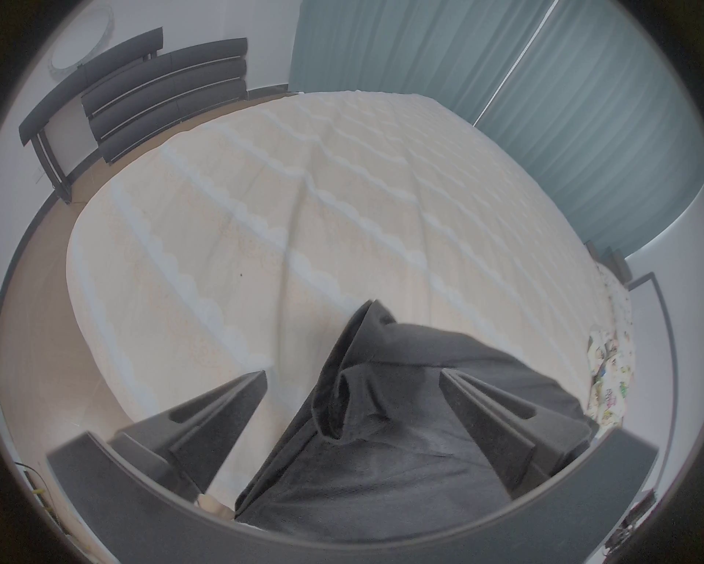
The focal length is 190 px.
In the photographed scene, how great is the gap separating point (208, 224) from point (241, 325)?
0.312 ft

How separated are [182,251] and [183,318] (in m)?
0.06

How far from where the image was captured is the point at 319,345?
4.99 inches

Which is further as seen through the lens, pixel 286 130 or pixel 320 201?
pixel 286 130

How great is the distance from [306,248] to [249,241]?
0.156 ft

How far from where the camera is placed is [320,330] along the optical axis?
0.431ft

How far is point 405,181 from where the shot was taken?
0.772ft

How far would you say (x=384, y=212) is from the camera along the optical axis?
0.20m

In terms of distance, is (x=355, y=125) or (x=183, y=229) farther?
(x=355, y=125)

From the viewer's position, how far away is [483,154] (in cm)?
47.5

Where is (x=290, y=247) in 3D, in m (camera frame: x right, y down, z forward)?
(-0.049, -0.028, 0.151)

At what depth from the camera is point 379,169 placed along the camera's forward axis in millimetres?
233

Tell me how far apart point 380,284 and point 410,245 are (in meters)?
0.06

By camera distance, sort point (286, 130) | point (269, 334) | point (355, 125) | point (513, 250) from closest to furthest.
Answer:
point (269, 334) < point (286, 130) < point (513, 250) < point (355, 125)

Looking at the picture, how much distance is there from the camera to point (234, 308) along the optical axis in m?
0.12

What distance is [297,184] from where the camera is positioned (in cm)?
18.2

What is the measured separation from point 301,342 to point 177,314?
3.62 inches

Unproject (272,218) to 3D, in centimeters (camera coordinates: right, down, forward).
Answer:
(-6.9, -5.6, 15.7)

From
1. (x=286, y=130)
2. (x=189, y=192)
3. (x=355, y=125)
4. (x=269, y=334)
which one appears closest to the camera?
(x=269, y=334)

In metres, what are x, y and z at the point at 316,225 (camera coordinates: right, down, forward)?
(-0.031, -0.051, 0.167)

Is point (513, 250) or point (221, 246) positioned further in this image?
point (513, 250)

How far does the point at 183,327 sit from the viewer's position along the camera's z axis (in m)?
0.10

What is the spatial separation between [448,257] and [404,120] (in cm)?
42.1
